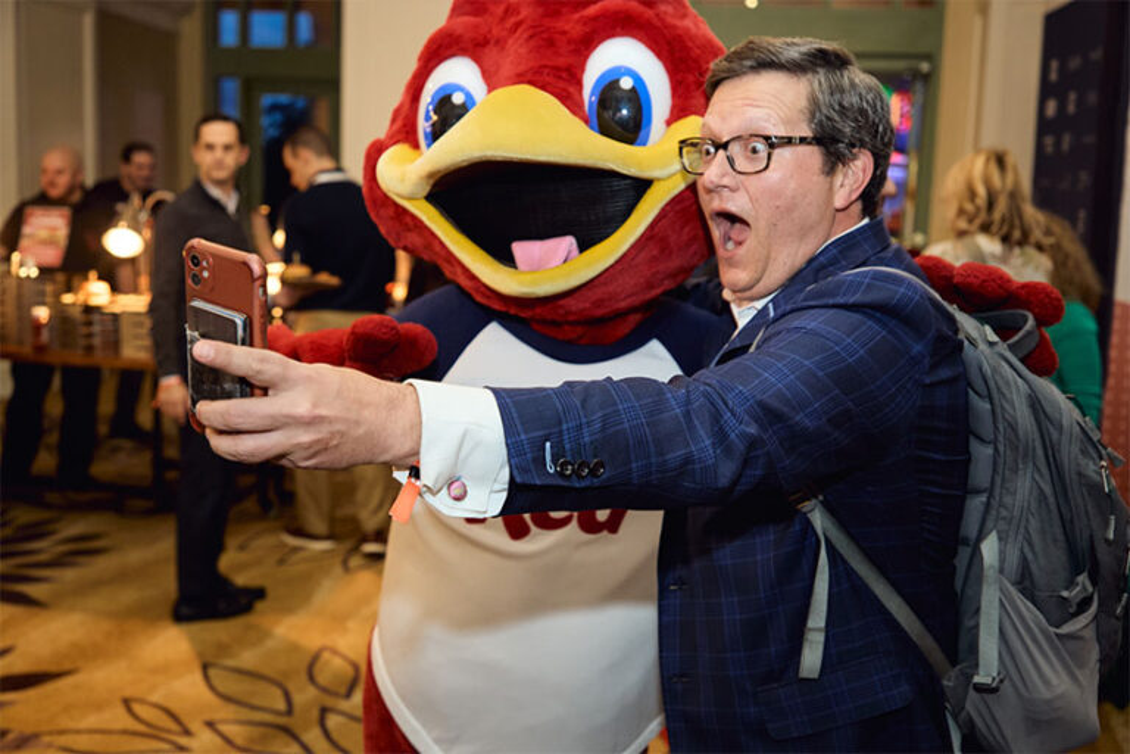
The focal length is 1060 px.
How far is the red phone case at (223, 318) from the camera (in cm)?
88.7
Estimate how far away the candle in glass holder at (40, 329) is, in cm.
441.4
